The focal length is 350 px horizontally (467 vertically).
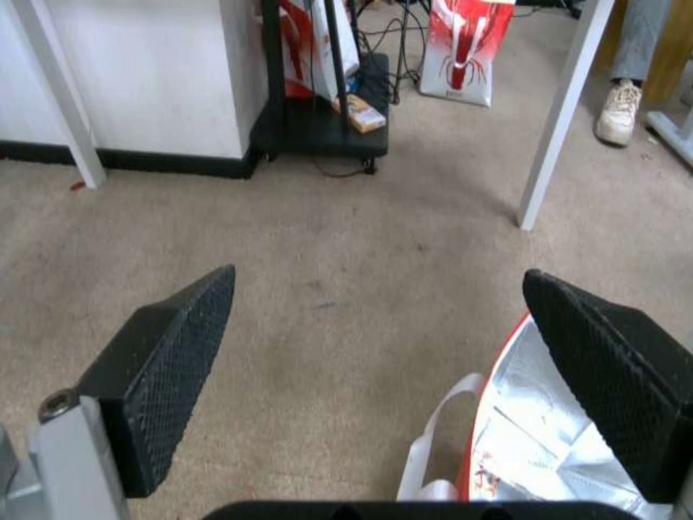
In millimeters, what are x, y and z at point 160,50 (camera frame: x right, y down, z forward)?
(-460, -390, 855)

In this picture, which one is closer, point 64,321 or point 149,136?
point 64,321

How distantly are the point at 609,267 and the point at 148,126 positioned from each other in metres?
1.216

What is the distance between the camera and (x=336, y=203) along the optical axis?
95.4cm

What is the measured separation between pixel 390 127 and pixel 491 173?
14.61 inches

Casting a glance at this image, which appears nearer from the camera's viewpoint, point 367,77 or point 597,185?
point 597,185

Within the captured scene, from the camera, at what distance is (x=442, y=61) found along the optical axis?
133.6 cm

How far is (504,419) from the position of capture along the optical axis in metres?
0.441

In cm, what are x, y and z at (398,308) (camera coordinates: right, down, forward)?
(10.9, 7.4, 73.8)

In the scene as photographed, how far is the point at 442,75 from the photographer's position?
1.362m

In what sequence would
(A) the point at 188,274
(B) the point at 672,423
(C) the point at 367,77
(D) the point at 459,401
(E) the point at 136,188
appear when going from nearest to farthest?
(B) the point at 672,423 < (D) the point at 459,401 < (A) the point at 188,274 < (E) the point at 136,188 < (C) the point at 367,77

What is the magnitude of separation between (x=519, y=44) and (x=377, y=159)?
1344 mm

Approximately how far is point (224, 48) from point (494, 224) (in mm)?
761

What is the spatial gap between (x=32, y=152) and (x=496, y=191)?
4.491 feet

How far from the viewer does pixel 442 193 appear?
3.281 feet

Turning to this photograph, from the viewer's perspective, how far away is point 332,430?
0.568 m

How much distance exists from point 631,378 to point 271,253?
2.585ft

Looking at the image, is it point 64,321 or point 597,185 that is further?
point 597,185

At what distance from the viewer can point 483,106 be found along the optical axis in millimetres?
1381

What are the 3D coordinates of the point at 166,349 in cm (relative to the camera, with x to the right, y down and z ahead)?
(-3.8, 1.4, 7.4)

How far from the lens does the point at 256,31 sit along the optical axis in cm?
103.0

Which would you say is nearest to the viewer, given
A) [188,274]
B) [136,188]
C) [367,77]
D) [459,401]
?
[459,401]

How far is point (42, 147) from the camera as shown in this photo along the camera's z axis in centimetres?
101.6
